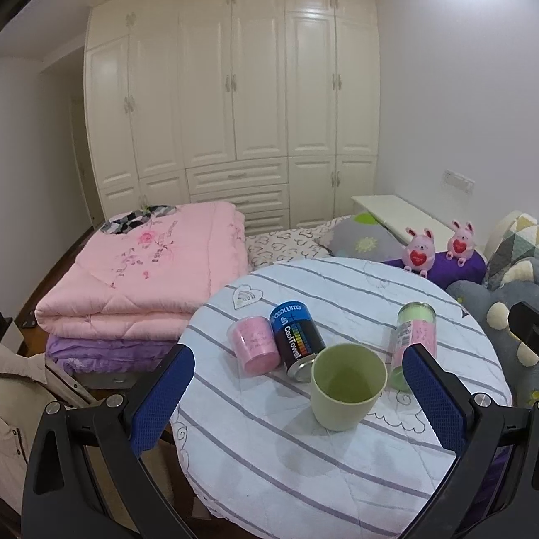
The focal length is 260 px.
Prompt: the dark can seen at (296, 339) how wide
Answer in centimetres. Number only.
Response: 6.5

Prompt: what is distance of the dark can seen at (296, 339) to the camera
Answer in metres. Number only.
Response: 0.342

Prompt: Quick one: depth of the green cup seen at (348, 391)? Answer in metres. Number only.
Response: 0.309

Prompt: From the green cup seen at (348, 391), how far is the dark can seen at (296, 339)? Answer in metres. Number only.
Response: 0.101

